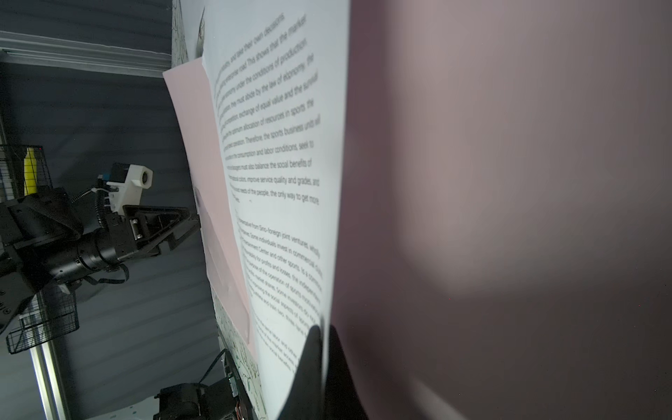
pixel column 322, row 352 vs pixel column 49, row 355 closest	pixel column 322, row 352
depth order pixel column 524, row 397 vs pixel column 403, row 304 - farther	pixel column 403, row 304
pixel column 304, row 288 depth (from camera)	4.1 inches
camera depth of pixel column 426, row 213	2.7 inches
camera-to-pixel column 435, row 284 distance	2.8 inches
